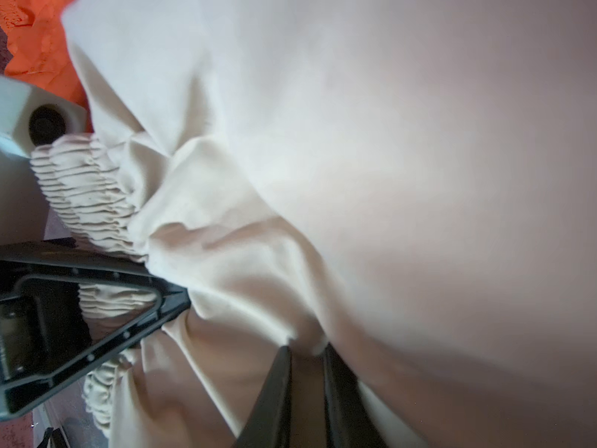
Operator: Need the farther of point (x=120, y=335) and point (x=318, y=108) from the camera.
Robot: point (x=120, y=335)
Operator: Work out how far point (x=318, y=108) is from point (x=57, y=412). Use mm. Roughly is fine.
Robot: 600
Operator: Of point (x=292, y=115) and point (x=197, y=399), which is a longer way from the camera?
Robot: point (x=197, y=399)
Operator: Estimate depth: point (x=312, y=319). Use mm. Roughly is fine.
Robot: 96
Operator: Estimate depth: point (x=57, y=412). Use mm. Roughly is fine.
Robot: 413
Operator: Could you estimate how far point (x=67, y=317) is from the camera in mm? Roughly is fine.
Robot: 120
